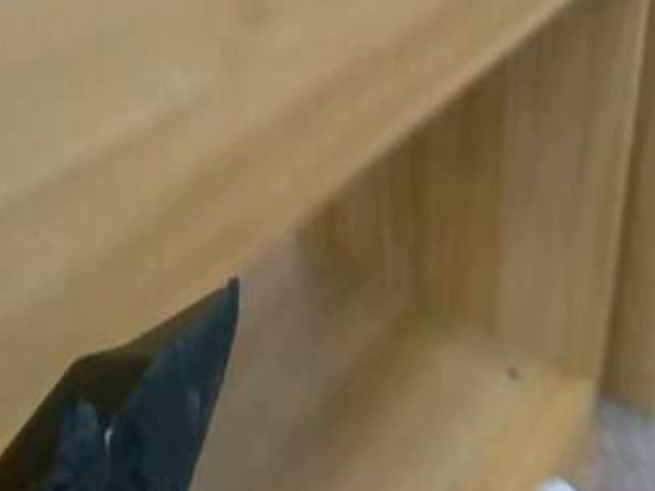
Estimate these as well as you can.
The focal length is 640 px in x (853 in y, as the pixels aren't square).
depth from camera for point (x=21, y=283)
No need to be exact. 0.16 m
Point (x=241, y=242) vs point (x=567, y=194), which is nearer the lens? point (x=241, y=242)
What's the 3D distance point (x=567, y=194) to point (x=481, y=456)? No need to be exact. 0.19 m
